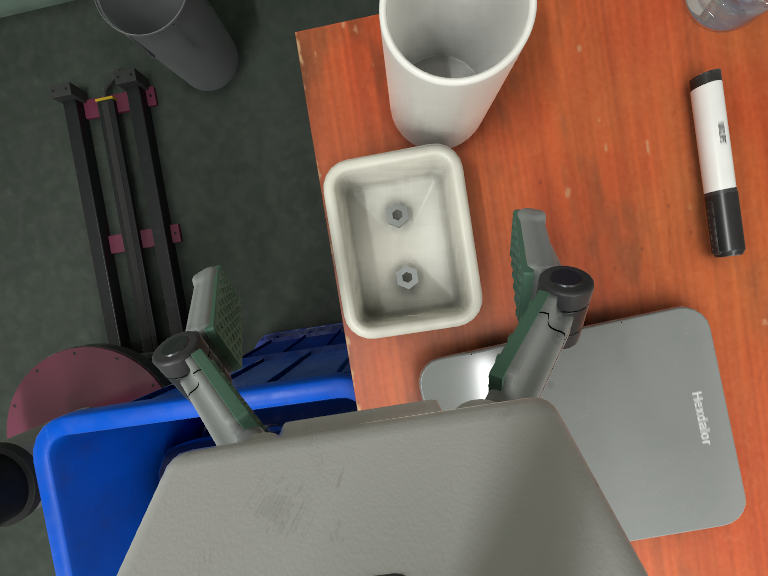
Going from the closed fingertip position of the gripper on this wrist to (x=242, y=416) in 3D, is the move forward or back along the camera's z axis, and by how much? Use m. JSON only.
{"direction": "back", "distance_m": 0.074}

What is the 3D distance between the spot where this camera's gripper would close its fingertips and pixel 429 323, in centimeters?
8.8

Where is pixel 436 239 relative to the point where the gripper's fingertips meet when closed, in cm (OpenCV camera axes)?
(5.0, -2.5, 10.1)

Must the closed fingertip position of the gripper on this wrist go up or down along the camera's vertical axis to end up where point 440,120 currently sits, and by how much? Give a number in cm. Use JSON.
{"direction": "up", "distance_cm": 9.3}

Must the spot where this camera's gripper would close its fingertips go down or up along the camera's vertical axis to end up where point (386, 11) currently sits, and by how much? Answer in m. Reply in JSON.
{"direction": "up", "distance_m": 0.129}

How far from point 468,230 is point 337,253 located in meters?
0.093

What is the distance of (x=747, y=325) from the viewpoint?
250 millimetres

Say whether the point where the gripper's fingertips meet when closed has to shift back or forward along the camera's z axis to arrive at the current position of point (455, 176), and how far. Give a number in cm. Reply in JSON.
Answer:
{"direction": "forward", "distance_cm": 6.3}

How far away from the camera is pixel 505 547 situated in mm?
43

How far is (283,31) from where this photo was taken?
1006 mm

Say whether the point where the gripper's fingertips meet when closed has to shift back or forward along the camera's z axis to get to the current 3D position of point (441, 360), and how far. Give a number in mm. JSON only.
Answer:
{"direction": "forward", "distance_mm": 91}

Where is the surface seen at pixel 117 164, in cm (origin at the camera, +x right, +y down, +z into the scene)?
(-85.9, -39.8, 102.7)

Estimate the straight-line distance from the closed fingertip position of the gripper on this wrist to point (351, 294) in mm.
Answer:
76

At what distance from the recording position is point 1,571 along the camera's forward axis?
114.3 centimetres

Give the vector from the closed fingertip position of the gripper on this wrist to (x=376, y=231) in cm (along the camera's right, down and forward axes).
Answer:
(0.2, -3.2, 10.4)

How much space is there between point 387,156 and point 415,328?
4.82 inches

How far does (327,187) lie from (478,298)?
132mm

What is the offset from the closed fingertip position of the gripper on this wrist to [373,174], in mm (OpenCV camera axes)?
(0, -70, 80)

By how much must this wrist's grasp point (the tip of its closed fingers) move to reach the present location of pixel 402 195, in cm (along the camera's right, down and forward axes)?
(2.3, -6.1, 10.1)

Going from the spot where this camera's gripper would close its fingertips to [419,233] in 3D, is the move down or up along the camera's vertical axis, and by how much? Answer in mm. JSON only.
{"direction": "up", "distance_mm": 30}
